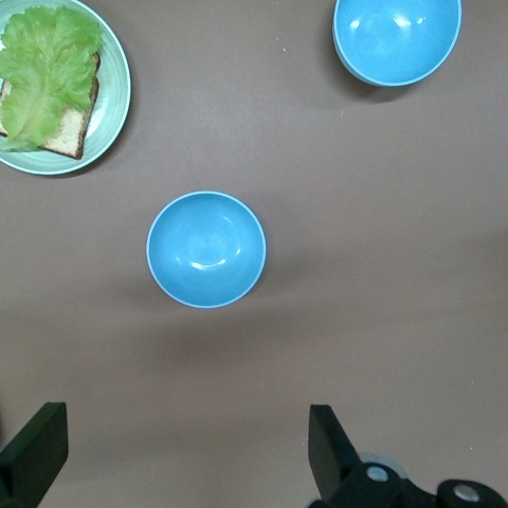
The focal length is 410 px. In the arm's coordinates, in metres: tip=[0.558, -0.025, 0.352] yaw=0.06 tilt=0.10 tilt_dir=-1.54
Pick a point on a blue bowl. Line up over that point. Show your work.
Blue bowl: at (206, 246)
Going straight down, the gripper lands at: (208, 256)
Error right in the image ≈ -0.002 m
Error up in the image ≈ 0.013 m
Image right, in the arm's axes = (cos(yaw), sin(yaw)) = (cos(0.06), sin(0.06)) = (0.998, 0.060)
Image up, in the arm's axes = (-sin(yaw), cos(yaw)) = (-0.060, 0.998)
Move = error right · image right + error up · image up = -0.002 · (0.998, 0.060) + 0.013 · (-0.060, 0.998) = (-0.003, 0.013) m
New position = tip + move = (0.558, -0.025) + (-0.003, 0.013) = (0.555, -0.012) m
Length of the move = √((-0.003)² + 0.013²) = 0.013 m
Lined up already (within 0.02 m)? 0.013 < 0.02, so yes
